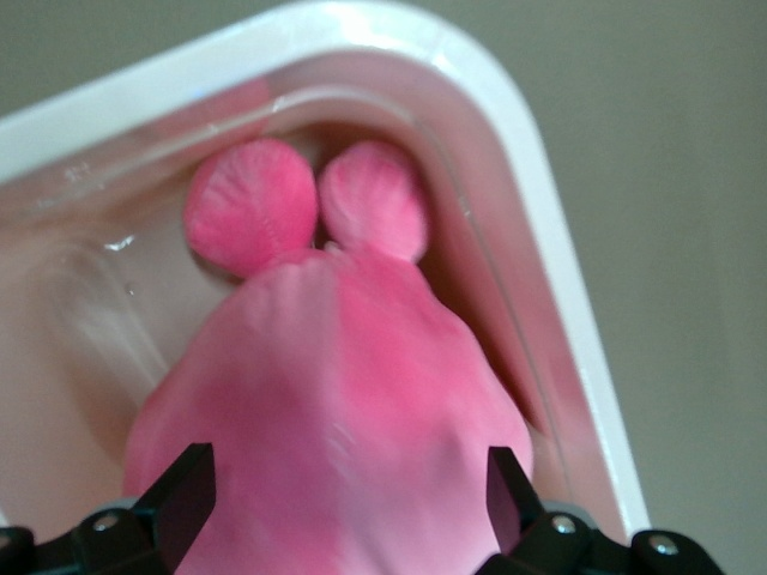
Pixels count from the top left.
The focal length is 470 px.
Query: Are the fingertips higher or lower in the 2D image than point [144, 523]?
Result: Higher.
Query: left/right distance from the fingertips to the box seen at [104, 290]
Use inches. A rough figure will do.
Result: Left 5 in.
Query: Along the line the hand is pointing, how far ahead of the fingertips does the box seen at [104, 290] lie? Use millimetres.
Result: Approximately 89 mm.
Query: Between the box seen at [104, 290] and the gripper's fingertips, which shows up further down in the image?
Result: The gripper's fingertips.
